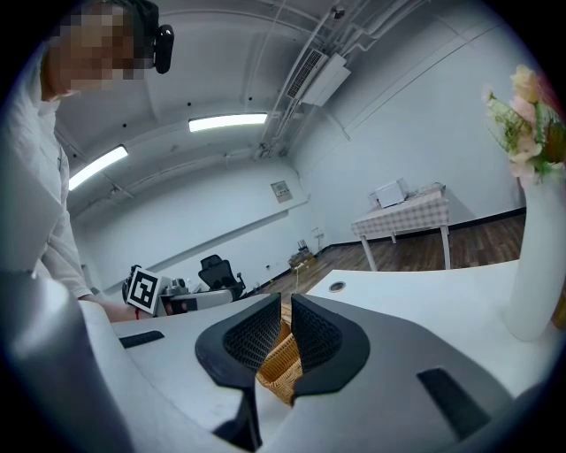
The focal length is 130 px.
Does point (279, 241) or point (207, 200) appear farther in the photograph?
point (279, 241)

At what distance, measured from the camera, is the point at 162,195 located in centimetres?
220.3

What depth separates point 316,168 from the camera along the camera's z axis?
9.795 feet

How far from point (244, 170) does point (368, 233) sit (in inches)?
115.17

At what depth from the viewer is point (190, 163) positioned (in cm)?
218.6

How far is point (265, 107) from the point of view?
210.0 centimetres

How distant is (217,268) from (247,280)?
1095 mm

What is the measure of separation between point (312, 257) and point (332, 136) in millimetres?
2648

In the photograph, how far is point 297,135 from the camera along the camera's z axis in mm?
2859

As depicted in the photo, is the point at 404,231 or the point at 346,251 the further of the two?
the point at 346,251

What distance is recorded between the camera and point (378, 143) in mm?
1679

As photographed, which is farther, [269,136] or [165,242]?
[269,136]

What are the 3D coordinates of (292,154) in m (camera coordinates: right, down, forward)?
(0.198, -2.010, 3.440)

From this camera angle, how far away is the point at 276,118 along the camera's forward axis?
2.29 meters

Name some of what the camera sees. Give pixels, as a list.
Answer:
- box [281, 362]

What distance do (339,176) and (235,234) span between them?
8.266ft

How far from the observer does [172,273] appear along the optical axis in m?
2.14

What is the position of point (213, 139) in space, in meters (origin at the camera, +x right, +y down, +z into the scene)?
(-1.456, -1.779, 2.244)
